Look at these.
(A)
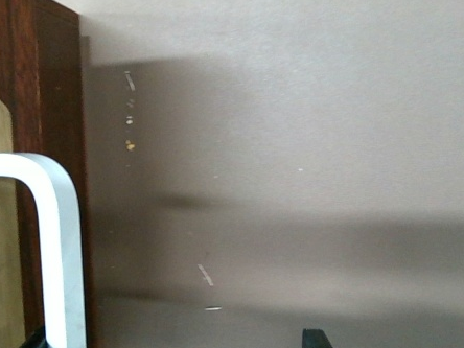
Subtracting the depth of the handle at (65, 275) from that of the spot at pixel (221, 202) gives 14 centimeters.
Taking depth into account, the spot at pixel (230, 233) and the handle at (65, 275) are 15 centimeters apart.
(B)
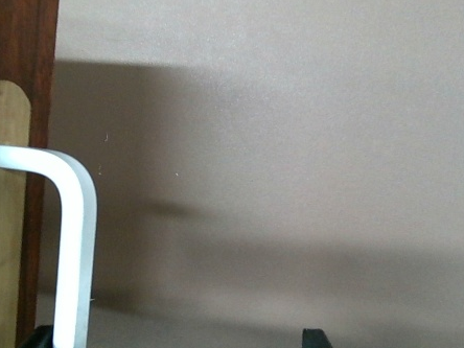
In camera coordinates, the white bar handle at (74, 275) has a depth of 13 centimeters.
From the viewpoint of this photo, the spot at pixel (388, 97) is 25 centimeters away.
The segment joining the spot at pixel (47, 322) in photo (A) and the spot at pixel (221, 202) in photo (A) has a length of 15 centimeters.
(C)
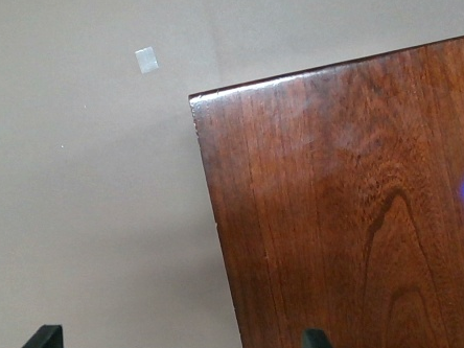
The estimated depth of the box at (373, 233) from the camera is 36 centimeters.
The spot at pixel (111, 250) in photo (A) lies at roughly 29 centimeters from the camera.
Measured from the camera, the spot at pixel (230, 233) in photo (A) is 26 centimeters away.
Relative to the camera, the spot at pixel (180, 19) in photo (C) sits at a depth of 53 centimeters.
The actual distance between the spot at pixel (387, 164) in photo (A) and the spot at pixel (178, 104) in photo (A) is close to 13 centimeters.
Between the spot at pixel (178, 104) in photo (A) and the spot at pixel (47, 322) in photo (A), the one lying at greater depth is the spot at pixel (178, 104) in photo (A).
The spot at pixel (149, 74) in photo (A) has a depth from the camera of 27 centimeters.
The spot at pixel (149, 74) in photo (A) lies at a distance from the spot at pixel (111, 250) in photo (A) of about 13 centimeters.
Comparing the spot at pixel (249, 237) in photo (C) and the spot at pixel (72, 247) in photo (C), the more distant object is the spot at pixel (72, 247) in photo (C).
